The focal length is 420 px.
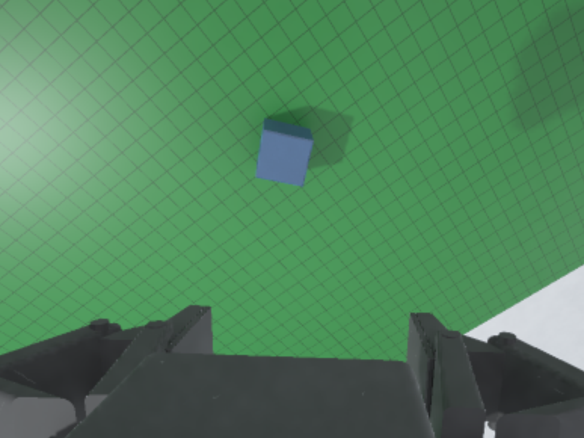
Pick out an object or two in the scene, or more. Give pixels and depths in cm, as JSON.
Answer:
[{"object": "cube", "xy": [284, 153], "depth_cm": 23.8}]

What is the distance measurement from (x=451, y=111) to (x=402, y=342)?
7.52 inches

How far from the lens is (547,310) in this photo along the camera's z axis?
4.414 ft

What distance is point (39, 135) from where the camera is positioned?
0.259 m

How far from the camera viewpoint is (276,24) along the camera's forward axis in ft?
0.775

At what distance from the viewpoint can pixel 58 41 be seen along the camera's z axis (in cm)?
23.9

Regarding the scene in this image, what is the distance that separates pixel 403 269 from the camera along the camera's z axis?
0.308 m

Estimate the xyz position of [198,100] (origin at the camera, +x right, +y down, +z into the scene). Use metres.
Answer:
(-0.050, -0.066, 0.252)

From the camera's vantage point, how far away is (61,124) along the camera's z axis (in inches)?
10.11

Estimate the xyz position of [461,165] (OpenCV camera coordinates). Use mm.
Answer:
(115, -35, 273)

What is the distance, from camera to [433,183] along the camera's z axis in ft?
0.912

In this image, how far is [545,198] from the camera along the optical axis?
11.23 inches
